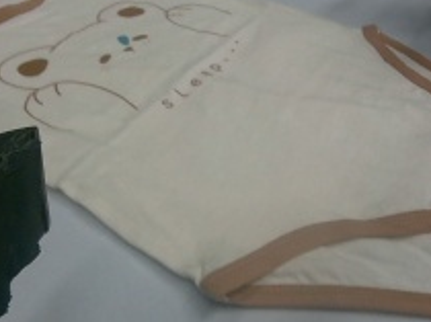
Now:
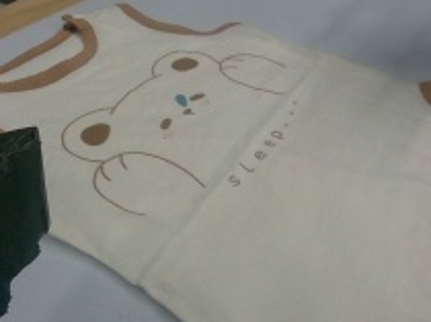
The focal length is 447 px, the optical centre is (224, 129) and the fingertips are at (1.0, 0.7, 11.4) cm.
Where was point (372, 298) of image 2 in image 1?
[293, 197]
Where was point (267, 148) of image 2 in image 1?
[204, 78]
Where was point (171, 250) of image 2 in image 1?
[94, 158]
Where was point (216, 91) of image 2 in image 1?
[159, 33]
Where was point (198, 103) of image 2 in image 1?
[139, 42]
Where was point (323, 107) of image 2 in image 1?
[264, 46]
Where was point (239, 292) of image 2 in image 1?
[158, 192]
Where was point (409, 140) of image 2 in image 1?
[347, 72]
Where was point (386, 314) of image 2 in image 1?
[306, 211]
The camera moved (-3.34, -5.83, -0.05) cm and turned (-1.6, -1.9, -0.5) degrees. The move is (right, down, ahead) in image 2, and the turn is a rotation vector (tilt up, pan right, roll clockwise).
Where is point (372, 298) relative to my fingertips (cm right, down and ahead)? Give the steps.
In image 1: (293, 197)
Lens distortion: small
Corrected for the turn = (293, 197) rotated by (1.6, 1.9, 0.5) degrees = (307, 185)
Shift in y = 185 - 298 = -113 px
Pixels from centre = 185 - 129 = 56 px
Depth = (focal length · move down - pixels from centre · move ahead) / shift = (447 · (-5.83) - 56 · (-0.05)) / (-113) = (-2606.01 - (-2.8)) / (-113) = -2603.21 / (-113) = 23.0 cm
Right of the camera = (x - centre x) · depth / focal length = (372 - 224) · 23.0 / 447 = 7.6 cm
Down from the camera = (y - centre y) · depth / focal length = (298 - 129) · 23.0 / 447 = 8.7 cm
From the fingertips = (right, down, depth) - fingertips = (7.6, 8.7, 23.0) - (1.0, 0.7, 11.4) = (6.6, 8.0, 11.6) cm
Would the fingertips close on that exact spot? no
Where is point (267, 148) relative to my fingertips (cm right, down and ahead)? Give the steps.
In image 1: (204, 78)
Lens distortion: small
Corrected for the turn = (204, 78) rotated by (1.6, 1.9, 0.5) degrees = (219, 65)
Shift in y = 65 - 148 = -83 px
Pixels from centre = 65 - 129 = -64 px
Depth = (focal length · move down - pixels from centre · move ahead) / shift = (447 · (-5.83) - (-64) · (-0.05)) / (-83) = (-2606.01 - 3.2) / (-83) = -2609.21 / (-83) = 31.4 cm
Right of the camera = (x - centre x) · depth / focal length = (267 - 224) · 31.4 / 447 = 3.0 cm
Down from the camera = (y - centre y) · depth / focal length = (148 - 129) · 31.4 / 447 = 1.3 cm
From the fingertips = (right, down, depth) - fingertips = (3.0, 1.3, 31.4) - (1.0, 0.7, 11.4) = (2.0, 0.6, 20.0) cm
Would the fingertips close on that exact spot? no
